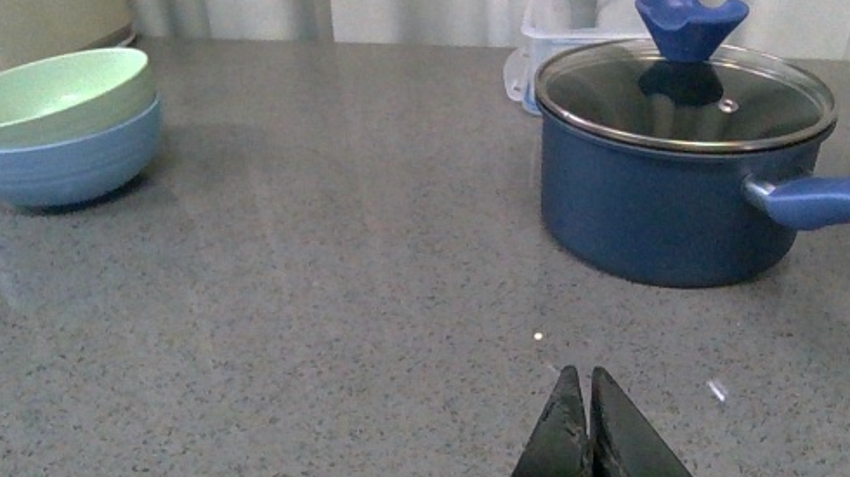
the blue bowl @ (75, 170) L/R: Left
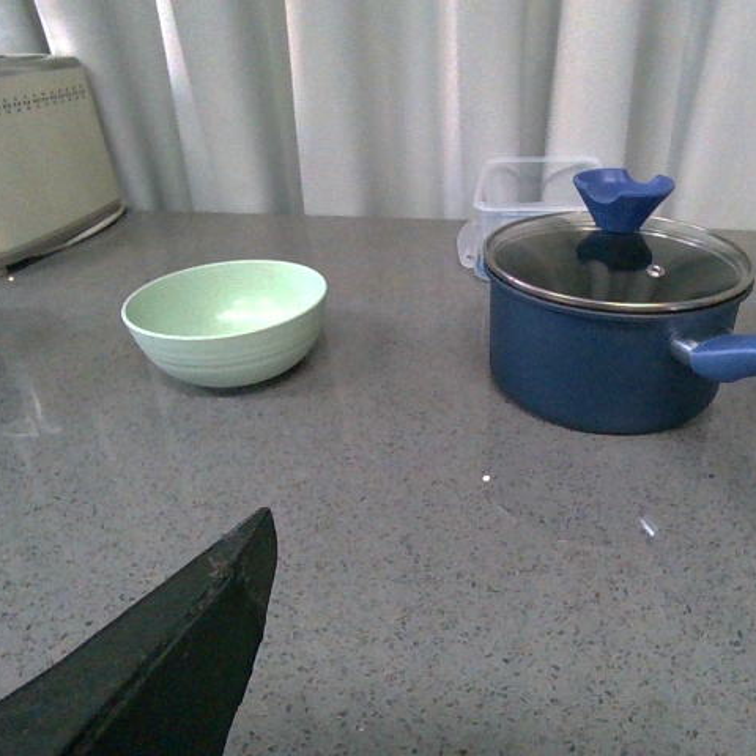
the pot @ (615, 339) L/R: Right
